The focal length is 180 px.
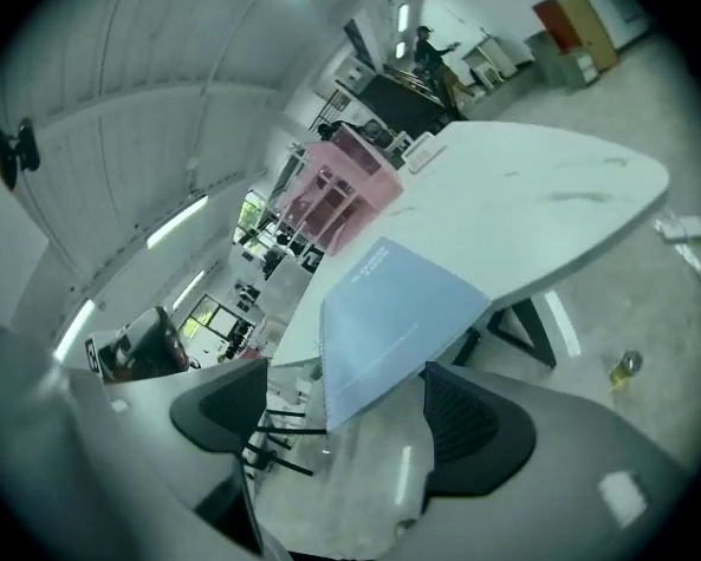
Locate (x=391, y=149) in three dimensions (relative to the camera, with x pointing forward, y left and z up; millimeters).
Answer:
(2058, -572, 1765)

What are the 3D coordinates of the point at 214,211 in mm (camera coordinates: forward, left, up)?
(3255, 3051, 1547)

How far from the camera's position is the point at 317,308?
0.41 metres

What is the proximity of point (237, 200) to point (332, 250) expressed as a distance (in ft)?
14.62

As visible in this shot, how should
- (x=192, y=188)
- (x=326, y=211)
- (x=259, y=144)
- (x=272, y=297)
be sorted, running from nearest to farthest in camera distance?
(x=326, y=211), (x=272, y=297), (x=192, y=188), (x=259, y=144)

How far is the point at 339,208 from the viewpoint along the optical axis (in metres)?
0.50

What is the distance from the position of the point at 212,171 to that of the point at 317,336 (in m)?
3.67

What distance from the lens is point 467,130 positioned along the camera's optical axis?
32.3cm

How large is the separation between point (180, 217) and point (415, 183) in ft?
9.92

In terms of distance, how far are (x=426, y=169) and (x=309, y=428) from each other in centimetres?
182.9

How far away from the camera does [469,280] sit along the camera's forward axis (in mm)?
147

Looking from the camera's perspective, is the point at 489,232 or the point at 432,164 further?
the point at 432,164

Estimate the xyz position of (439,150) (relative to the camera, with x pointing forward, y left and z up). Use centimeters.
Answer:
(38.2, -23.7, 34.1)

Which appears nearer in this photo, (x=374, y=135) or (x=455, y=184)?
(x=455, y=184)

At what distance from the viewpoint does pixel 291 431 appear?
940mm

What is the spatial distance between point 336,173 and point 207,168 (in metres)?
3.27

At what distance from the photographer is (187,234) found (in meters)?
2.76

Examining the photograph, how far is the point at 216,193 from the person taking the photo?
2.66 metres

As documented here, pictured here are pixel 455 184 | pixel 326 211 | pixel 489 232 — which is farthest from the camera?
pixel 326 211

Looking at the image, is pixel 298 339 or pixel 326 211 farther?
pixel 326 211

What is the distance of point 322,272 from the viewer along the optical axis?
1.978ft

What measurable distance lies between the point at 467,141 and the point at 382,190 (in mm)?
239

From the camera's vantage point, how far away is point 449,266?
0.579 feet
